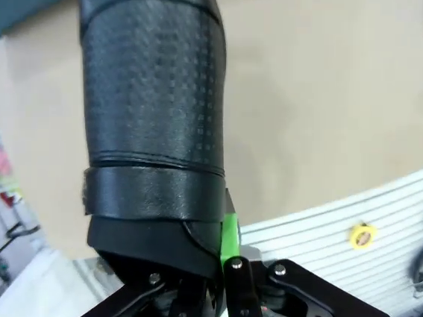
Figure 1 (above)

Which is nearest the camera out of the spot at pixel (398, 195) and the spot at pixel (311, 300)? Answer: The spot at pixel (311, 300).
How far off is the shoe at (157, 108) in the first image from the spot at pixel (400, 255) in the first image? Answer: 74.2 cm.
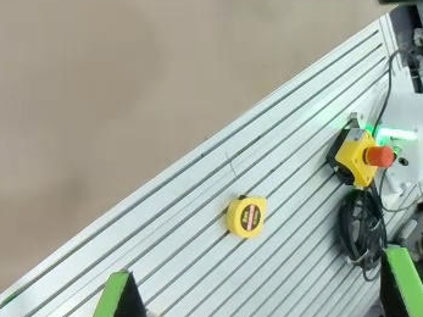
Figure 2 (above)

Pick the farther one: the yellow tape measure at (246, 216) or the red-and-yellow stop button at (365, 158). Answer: The red-and-yellow stop button.
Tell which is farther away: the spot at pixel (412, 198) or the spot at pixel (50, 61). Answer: The spot at pixel (412, 198).
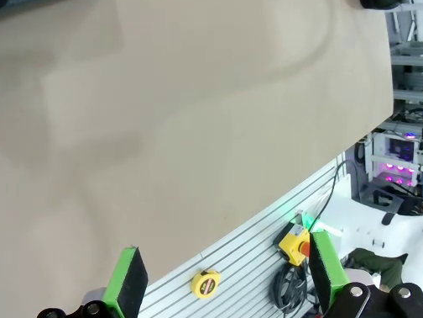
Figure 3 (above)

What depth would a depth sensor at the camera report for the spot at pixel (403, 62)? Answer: 195.0 cm.
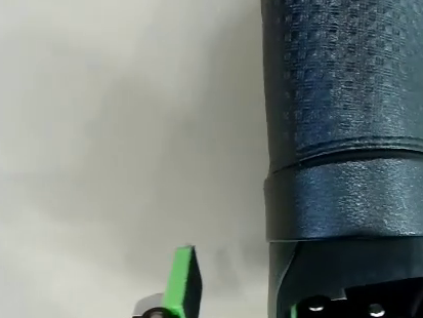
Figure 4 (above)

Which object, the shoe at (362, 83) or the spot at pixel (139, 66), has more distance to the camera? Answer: The spot at pixel (139, 66).
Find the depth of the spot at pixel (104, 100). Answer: 17.8 cm.
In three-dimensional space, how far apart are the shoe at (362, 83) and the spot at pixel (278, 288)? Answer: 6.7 cm.
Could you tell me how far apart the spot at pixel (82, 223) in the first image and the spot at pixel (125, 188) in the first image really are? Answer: 35.9 cm.
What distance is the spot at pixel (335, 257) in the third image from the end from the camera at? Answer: 81.4 cm.
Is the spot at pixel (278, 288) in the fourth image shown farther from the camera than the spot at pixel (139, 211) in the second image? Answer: No.
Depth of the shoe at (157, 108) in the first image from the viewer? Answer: 10.2 cm.
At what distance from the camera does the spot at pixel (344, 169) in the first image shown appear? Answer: 35.1 cm.
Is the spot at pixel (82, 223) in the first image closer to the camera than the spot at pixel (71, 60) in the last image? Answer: No.
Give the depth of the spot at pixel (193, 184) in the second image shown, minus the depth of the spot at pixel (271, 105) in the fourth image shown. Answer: 47.1 cm.
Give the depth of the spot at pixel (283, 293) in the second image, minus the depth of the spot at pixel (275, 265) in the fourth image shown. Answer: 61.3 cm.
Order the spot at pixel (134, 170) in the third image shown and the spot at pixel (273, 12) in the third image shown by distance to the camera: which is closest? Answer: The spot at pixel (134, 170) in the third image shown.
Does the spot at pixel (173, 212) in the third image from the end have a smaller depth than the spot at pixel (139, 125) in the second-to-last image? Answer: No.
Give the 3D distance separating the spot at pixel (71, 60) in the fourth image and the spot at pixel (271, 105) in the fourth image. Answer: 10.3 cm.
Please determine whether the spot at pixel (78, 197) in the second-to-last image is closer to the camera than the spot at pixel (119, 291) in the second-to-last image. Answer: No.
